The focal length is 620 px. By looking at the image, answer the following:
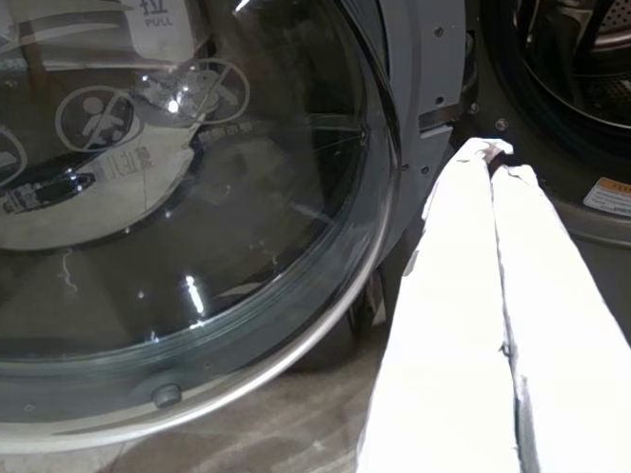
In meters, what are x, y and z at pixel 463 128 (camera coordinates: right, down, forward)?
(0.143, -0.105, 0.583)

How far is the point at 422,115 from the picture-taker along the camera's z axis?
495 mm

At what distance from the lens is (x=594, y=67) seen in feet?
3.304

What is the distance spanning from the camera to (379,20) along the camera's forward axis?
0.437 meters

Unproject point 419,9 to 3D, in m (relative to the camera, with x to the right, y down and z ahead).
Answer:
(0.075, -0.166, 0.441)

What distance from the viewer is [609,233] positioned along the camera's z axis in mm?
636

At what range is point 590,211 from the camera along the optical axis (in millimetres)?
641

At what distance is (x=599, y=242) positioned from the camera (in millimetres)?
636

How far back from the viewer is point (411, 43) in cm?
45.2

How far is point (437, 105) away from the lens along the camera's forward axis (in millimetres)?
495

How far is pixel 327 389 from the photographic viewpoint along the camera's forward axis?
0.911 m
